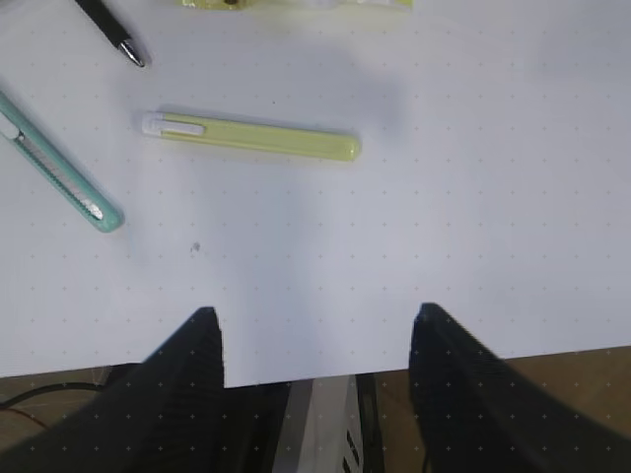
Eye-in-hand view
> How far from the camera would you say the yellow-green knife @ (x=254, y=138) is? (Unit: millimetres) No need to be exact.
approx. 286 mm
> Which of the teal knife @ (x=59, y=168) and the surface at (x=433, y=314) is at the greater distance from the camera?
the teal knife @ (x=59, y=168)
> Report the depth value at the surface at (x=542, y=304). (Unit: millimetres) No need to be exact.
approx. 300 mm
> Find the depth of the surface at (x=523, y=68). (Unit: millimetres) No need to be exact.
approx. 277 mm
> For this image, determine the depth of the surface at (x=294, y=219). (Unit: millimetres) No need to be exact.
approx. 302 mm
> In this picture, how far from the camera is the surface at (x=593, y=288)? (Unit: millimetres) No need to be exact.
approx. 296 mm
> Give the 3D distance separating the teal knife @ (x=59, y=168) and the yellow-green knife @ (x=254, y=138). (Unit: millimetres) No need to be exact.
approx. 123 mm
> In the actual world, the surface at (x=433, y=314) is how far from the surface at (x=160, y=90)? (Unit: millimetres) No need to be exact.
approx. 242 mm
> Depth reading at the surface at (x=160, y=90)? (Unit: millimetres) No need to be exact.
approx. 294 mm
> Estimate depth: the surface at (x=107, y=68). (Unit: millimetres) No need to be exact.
approx. 294 mm
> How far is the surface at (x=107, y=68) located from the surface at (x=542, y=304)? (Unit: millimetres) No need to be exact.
approx. 301 mm
